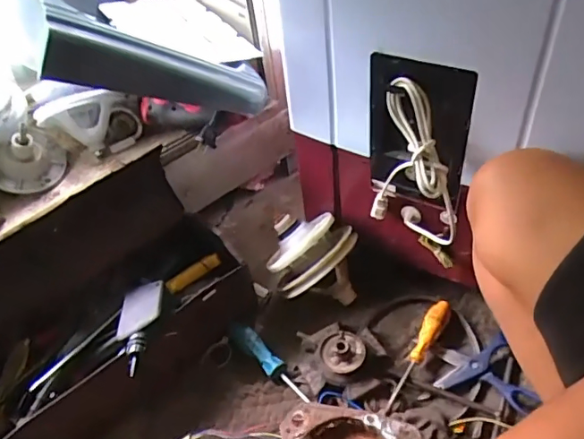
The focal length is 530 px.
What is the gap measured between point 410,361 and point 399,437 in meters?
0.161

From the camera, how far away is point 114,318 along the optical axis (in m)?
0.708

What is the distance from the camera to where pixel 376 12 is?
1.756 feet

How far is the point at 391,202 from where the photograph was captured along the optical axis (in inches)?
29.59

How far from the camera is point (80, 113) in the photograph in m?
0.842

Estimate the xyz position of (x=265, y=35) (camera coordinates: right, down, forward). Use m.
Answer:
(-0.041, -0.281, 0.805)

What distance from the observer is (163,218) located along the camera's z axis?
0.861 m

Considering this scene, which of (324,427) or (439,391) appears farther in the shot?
(439,391)

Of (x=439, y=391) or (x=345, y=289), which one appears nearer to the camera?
(x=439, y=391)

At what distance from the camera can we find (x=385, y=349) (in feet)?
2.532

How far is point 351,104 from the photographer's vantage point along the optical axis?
66.3cm

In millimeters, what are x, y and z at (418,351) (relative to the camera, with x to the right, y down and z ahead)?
(177, 184, 734)

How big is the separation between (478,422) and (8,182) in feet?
2.440

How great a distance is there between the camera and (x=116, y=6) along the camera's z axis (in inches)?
34.58

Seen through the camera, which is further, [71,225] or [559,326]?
[71,225]

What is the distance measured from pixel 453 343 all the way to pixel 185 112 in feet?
1.756

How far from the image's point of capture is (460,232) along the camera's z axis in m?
0.715

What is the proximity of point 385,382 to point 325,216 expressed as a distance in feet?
0.835

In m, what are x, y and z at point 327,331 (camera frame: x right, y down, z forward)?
(0.051, 0.162, 0.757)

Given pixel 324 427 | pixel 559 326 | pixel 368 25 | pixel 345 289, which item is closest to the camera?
pixel 559 326

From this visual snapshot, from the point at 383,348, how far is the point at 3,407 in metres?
0.511

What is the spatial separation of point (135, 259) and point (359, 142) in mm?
376

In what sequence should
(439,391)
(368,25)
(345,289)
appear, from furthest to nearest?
(345,289), (439,391), (368,25)
